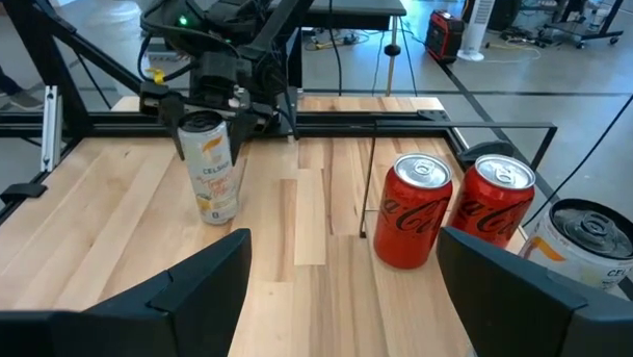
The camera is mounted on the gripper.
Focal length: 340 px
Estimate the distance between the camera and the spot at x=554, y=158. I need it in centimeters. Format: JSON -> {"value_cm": 207}
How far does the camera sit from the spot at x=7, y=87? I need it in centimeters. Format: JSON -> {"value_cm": 253}
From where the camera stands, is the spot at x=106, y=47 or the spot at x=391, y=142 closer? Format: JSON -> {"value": "spot at x=391, y=142"}
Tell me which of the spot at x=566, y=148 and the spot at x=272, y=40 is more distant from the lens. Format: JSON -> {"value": "spot at x=566, y=148"}
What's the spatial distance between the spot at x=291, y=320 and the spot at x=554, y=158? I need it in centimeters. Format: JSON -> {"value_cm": 228}
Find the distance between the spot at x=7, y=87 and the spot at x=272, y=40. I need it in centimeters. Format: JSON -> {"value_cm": 305}
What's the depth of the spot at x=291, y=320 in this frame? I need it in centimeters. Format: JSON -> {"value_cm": 38}
